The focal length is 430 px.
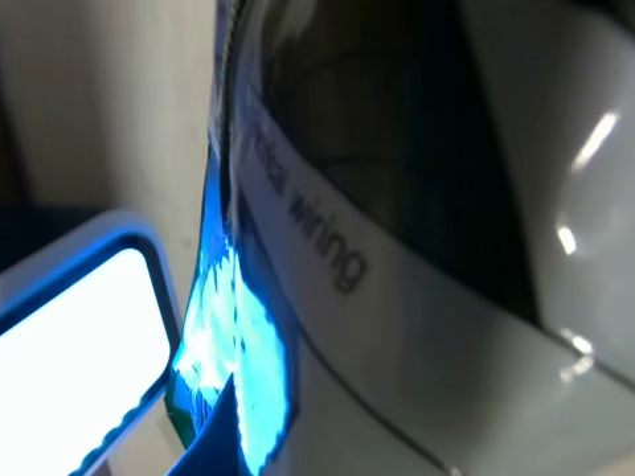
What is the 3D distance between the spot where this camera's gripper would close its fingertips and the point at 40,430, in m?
0.08

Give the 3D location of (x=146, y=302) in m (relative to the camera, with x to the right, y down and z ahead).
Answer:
(-0.063, 0.023, 0.151)

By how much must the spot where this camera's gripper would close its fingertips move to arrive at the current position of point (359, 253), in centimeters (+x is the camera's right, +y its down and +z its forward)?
(1.6, -3.3, -4.0)

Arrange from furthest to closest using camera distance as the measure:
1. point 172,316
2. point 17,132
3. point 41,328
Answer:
point 17,132 → point 172,316 → point 41,328

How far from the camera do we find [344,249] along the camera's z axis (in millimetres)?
55

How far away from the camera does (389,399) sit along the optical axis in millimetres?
55

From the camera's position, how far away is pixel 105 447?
0.469ft

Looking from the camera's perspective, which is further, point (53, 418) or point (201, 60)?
point (201, 60)

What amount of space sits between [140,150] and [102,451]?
0.12 meters

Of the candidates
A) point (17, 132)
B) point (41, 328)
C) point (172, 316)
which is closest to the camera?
point (41, 328)

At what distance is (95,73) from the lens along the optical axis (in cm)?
17.5

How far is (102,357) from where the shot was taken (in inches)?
5.34

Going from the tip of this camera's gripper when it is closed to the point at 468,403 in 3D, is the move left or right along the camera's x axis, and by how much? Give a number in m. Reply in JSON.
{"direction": "right", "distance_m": 0.028}

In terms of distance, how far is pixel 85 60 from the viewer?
0.566ft

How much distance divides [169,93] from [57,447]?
5.42 inches

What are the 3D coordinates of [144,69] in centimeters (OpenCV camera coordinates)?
(-7.2, -7.1, 17.2)

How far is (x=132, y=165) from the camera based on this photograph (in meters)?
0.19

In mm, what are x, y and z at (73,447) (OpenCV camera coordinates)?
(-78, 68, 130)

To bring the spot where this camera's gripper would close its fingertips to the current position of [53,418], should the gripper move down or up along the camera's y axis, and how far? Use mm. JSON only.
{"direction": "down", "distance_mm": 20}

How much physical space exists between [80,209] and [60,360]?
0.10 metres

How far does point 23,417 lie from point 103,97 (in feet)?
0.43

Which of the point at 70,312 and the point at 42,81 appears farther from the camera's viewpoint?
the point at 42,81

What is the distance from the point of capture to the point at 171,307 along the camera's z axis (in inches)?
6.46

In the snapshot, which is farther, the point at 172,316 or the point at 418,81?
the point at 172,316

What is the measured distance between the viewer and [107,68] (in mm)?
173
